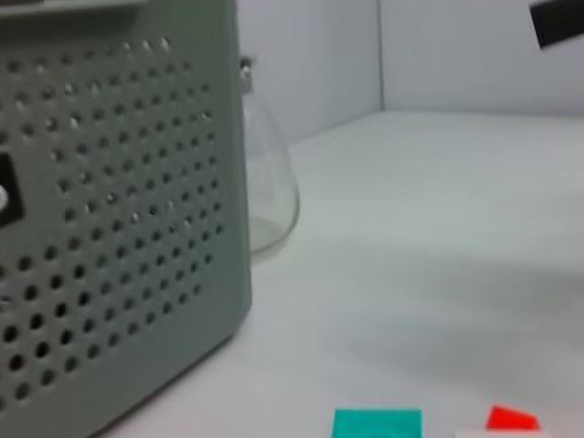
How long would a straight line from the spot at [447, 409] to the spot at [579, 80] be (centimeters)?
58.5 centimeters

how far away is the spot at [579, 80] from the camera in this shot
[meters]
0.804 meters

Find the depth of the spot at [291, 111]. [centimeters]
79.8 centimeters

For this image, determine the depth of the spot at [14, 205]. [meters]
0.256 meters

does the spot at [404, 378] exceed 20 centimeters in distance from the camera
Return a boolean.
true

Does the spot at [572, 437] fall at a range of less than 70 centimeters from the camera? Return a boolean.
true

